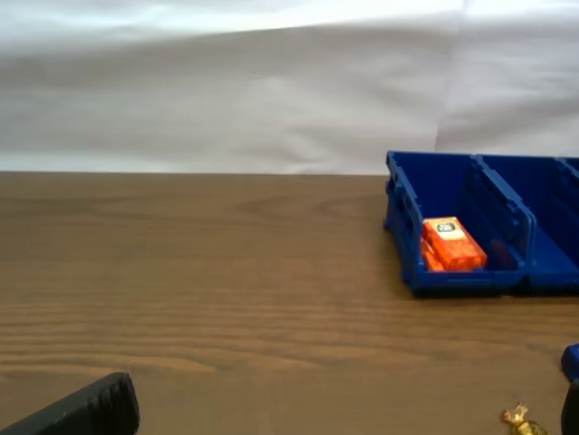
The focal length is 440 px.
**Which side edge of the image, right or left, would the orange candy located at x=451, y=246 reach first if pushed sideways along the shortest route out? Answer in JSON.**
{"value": "right"}

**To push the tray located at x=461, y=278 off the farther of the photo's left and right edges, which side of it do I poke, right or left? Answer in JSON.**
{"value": "right"}

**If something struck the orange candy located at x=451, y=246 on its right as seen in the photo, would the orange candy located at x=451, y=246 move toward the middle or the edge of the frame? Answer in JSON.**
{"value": "the middle"}

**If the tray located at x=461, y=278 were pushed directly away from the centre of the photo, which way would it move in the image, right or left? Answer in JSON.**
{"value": "right"}

